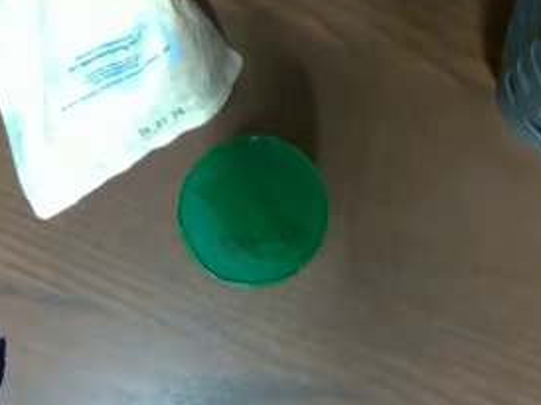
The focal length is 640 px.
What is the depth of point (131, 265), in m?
0.34
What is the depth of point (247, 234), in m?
0.27
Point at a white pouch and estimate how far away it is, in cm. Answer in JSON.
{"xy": [111, 62], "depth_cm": 32.9}
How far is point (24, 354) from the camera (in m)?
0.33
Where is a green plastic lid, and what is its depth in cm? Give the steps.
Position in the image: (253, 194)
Endpoints: (253, 137), (253, 285)
Size in pixels = 285 - 137 = 148 px
True size ≈ 6.3 cm
Distance = focal length × true size / size in pixels = 640 × 6.3 / 148 = 27.2 cm
